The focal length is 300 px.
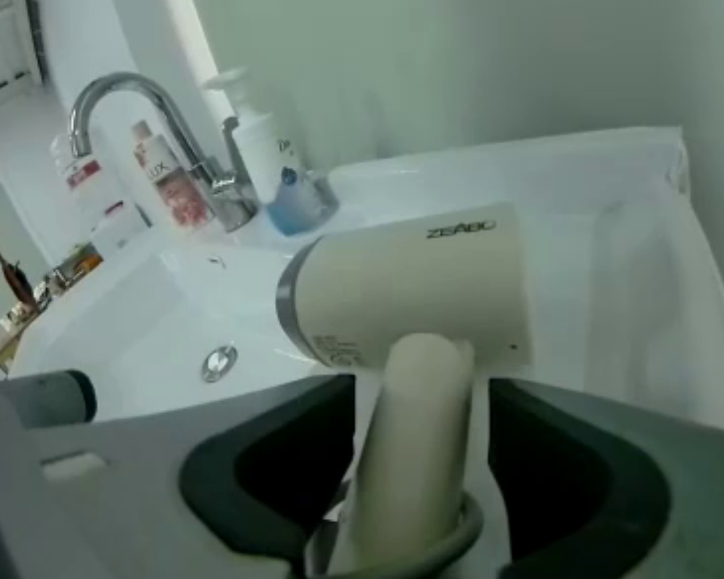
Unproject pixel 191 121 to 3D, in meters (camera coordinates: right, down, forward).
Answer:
(-0.385, -0.342, 0.561)

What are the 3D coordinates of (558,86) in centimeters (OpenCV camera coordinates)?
(19.7, -20.6, 21.9)

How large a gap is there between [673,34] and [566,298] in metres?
0.278

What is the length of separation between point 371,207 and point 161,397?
1.537 ft

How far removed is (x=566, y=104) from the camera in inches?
8.88

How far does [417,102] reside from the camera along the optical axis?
1.086ft

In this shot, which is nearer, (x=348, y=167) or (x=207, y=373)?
(x=348, y=167)

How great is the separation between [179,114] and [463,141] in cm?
38.1

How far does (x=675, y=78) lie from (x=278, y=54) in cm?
55.4

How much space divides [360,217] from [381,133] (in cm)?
17.5

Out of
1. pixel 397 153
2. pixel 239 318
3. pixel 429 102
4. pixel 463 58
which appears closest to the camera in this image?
pixel 463 58

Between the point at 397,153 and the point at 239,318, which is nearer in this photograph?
the point at 397,153

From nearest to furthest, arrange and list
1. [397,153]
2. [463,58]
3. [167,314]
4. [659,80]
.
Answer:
[659,80], [463,58], [397,153], [167,314]

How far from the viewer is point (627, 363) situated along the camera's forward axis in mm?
105

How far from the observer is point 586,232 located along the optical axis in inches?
6.51

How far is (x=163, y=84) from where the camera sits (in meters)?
0.495

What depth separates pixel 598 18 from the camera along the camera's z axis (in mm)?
150

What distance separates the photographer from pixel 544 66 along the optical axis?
0.214 meters

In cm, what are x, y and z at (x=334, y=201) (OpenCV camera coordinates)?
(-3.3, -9.7, 32.5)

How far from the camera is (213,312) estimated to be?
0.553 metres

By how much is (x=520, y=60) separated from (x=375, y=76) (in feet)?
0.639

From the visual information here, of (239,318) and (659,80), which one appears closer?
(659,80)

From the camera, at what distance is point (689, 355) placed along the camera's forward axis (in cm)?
8.4
